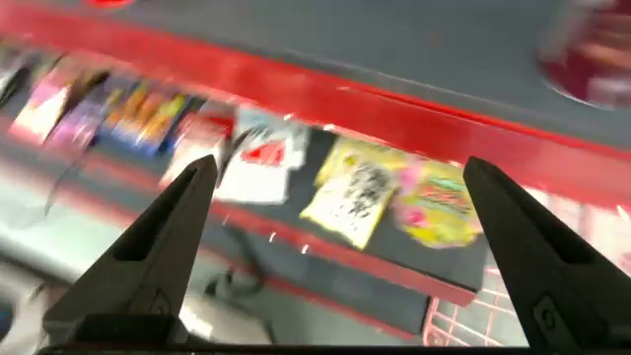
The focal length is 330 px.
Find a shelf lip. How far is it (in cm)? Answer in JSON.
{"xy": [579, 169], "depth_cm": 20.8}
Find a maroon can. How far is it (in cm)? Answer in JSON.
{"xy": [586, 49], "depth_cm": 18.1}
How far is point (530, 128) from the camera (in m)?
0.204
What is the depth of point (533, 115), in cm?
20.0
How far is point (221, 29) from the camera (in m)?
0.258
